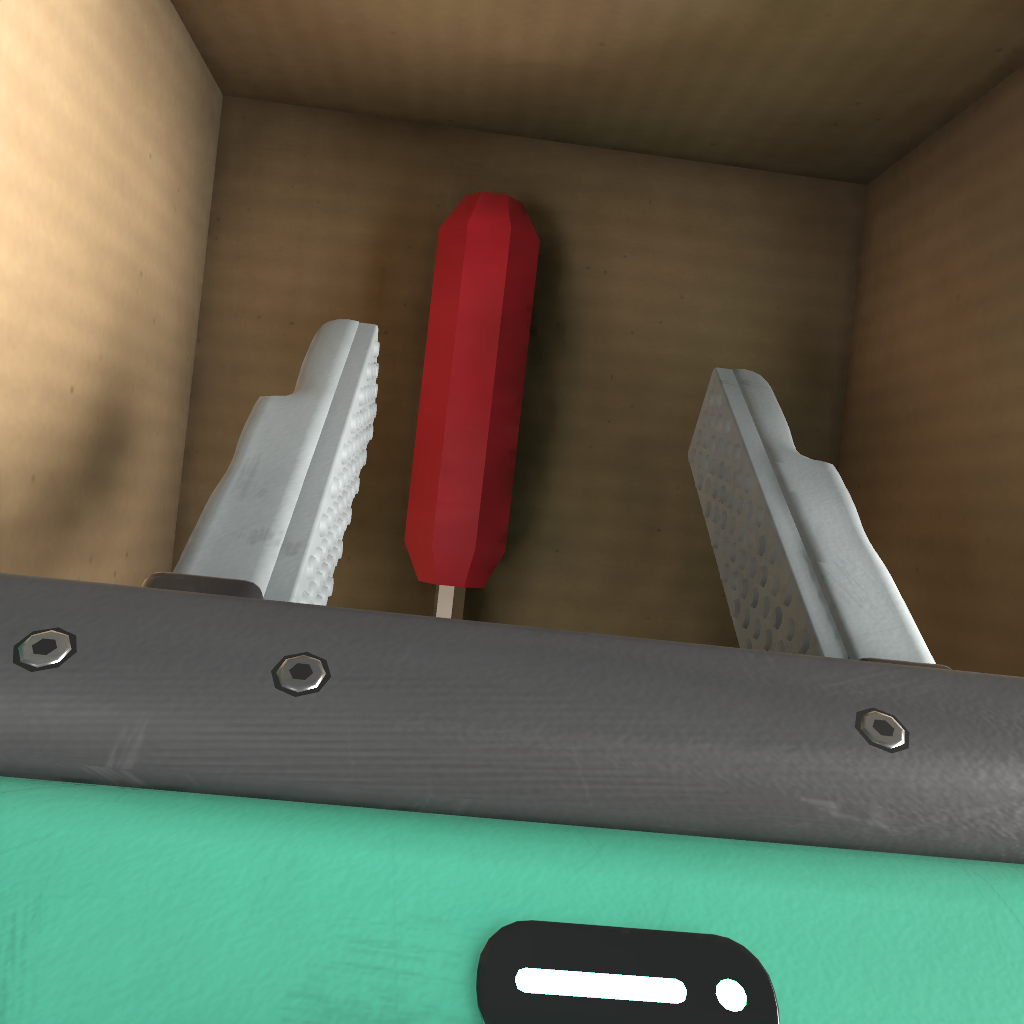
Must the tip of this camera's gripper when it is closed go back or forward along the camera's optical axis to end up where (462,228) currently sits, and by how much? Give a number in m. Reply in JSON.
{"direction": "forward", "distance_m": 0.052}

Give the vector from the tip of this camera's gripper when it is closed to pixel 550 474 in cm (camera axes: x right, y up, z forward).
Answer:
(0.5, -1.2, 7.9)

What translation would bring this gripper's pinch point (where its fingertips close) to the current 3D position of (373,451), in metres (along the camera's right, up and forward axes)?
(-0.044, -0.006, 0.076)

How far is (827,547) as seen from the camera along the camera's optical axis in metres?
0.117

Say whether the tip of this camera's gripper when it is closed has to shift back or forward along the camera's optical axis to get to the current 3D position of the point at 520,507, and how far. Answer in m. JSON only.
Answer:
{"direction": "forward", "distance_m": 0.079}

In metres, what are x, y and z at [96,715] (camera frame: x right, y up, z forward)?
(-0.032, -0.016, 0.066)

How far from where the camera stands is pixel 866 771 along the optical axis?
2.83 inches

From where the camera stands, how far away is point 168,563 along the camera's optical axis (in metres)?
0.233

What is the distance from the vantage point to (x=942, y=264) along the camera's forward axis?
0.204m

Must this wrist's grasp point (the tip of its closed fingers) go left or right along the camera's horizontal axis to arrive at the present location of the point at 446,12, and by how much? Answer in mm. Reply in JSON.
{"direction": "left", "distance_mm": 19}

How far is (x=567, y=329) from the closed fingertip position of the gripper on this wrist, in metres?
0.085

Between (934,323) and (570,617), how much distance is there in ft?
0.388

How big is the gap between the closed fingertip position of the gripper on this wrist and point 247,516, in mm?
72

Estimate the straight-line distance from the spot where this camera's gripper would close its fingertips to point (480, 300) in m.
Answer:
0.060

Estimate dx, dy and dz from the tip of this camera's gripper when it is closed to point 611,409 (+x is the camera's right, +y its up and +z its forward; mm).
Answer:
(23, 6, 80)

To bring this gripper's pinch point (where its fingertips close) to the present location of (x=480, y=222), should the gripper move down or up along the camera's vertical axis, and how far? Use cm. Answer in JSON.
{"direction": "up", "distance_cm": 4.9}

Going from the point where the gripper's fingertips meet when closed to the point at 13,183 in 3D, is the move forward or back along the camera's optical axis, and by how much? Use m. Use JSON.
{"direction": "back", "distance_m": 0.028}

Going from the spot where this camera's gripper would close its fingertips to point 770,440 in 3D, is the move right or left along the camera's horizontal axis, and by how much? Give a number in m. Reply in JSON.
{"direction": "right", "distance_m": 0.036}

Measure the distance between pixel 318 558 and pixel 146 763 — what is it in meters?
0.047

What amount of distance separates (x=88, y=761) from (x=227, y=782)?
10mm
